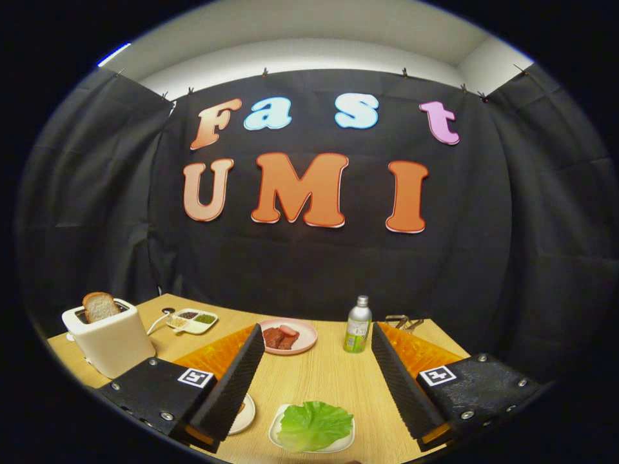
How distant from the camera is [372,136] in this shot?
29.11 inches

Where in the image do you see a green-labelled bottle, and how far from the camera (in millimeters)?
(358, 324), 451 millimeters

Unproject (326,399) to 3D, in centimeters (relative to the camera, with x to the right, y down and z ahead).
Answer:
(2.7, 35.8, 27.2)

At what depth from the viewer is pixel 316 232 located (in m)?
0.782

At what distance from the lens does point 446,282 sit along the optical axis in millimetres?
683

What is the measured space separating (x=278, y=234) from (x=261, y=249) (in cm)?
10.2

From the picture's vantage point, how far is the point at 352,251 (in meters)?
0.757

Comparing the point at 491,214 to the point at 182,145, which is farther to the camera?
the point at 182,145

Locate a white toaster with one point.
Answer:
[110, 340]

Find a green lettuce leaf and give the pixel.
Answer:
(314, 424)

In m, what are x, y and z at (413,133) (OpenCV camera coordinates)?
(0.421, -0.476, 0.708)

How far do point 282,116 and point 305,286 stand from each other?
84.4 cm

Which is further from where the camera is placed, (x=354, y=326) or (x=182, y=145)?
(x=182, y=145)

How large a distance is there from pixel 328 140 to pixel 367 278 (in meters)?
0.631

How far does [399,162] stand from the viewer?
72.1 centimetres

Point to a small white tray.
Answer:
(345, 443)

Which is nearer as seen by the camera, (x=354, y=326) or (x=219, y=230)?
(x=354, y=326)

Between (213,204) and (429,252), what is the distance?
92.6 centimetres

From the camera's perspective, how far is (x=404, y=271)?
720 millimetres

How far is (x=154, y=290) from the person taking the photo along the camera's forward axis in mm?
901

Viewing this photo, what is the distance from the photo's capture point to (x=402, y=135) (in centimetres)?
71.7

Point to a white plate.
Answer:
[244,414]

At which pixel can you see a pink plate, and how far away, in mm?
(302,340), 510 mm
